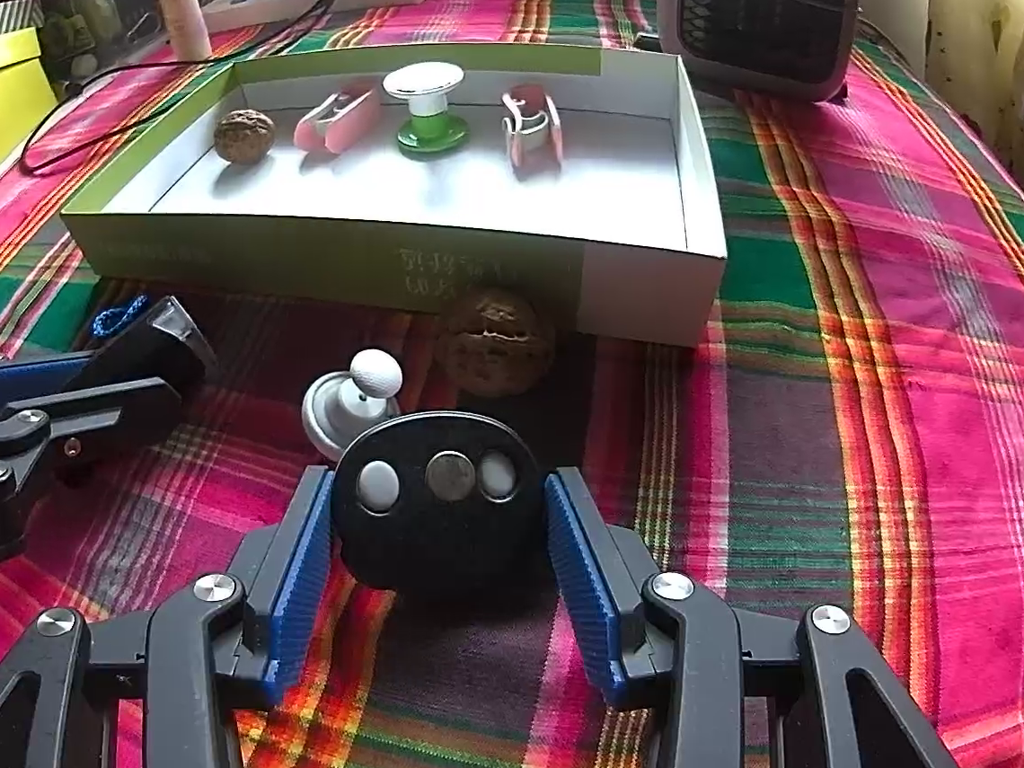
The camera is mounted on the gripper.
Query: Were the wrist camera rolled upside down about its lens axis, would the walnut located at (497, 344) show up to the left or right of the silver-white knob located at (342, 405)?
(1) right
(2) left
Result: 2
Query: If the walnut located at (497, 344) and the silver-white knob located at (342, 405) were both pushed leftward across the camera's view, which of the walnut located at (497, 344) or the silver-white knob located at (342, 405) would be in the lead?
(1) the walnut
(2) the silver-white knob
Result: 2
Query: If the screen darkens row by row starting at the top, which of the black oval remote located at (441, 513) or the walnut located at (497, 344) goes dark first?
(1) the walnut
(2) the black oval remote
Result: 1
